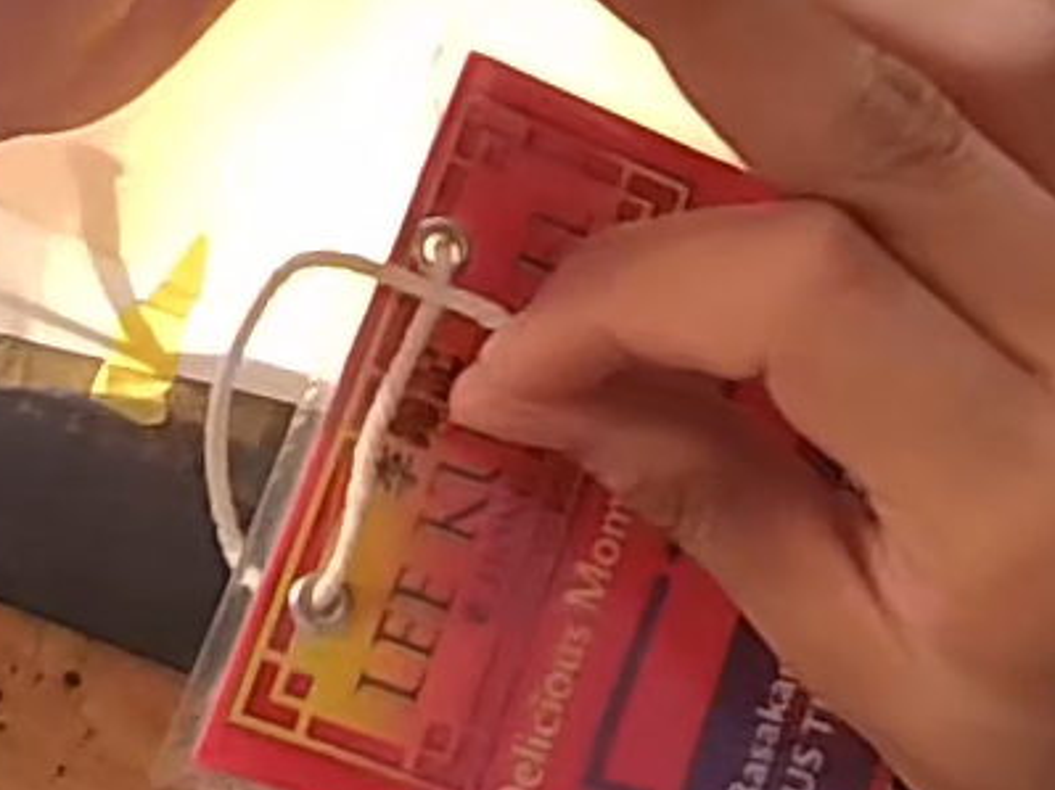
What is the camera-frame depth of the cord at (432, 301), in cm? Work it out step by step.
Edge pixels: (444, 218), (238, 587)
True size across the line of sight ≈ 5.7 cm
Size in pixels = √((444 - 238)² + (587 - 218)²) = 423 px
Focal length ≈ 1540 px
Depth = focal length · true size / size in pixels = 1540 · 5.7 / 423 = 20.8 cm
